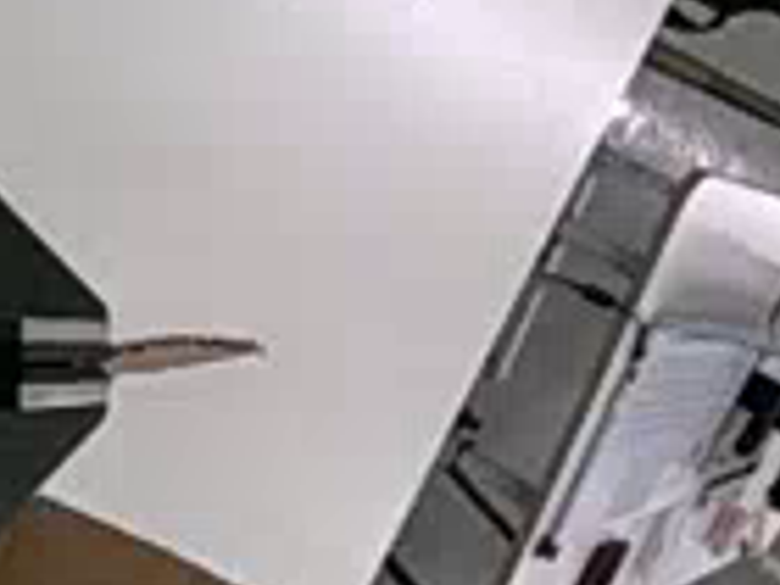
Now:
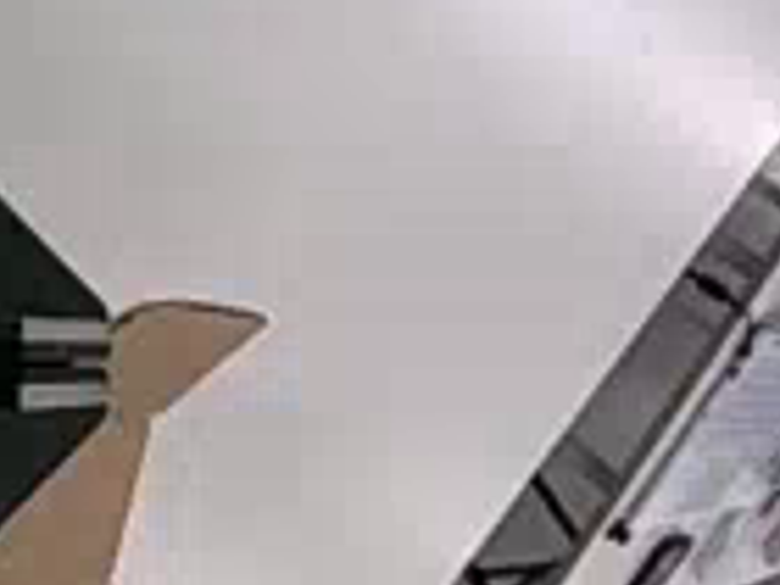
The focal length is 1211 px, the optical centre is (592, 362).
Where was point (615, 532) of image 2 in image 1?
[543, 548]
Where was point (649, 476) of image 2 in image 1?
[567, 487]
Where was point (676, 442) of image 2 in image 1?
[589, 450]
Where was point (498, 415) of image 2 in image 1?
[354, 460]
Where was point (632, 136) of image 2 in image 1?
[428, 172]
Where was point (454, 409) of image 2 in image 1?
[303, 462]
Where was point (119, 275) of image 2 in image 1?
out of view
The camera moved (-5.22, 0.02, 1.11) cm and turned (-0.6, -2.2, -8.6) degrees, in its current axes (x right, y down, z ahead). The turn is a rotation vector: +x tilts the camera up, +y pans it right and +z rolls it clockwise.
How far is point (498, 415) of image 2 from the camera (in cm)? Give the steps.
Same point in image 1: (354, 460)
Lens distortion: small
With the camera's turn undone = (354, 460) rotated by (0.6, 2.2, 8.6) degrees = (391, 414)
Parallax in x = 391 − 498 = -107 px
Pixels from centre = 391 − 592 = -201 px
Depth = (focal length × move right − pixels from centre × move ahead) ÷ parallax = (1211 × (-5.22) − (-201) × 1.11) ÷ (-107) = (-6321.42 − (-223.11)) ÷ (-107) = -6098.31 ÷ (-107) = 57.0 cm
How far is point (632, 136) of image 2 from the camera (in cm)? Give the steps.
Same point in image 1: (428, 172)
Lens distortion: small
With the camera's turn undone = (428, 172) rotated by (0.6, 2.2, 8.6) degrees = (506, 141)
Parallax in x = 506 − 632 = -126 px
Pixels from centre = 506 − 592 = -86 px
Depth = (focal length × move right − pixels from centre × move ahead) ÷ parallax = (1211 × (-5.22) − (-86) × 1.11) ÷ (-126) = (-6321.42 − (-95.46)) ÷ (-126) = -6225.96 ÷ (-126) = 49.4 cm
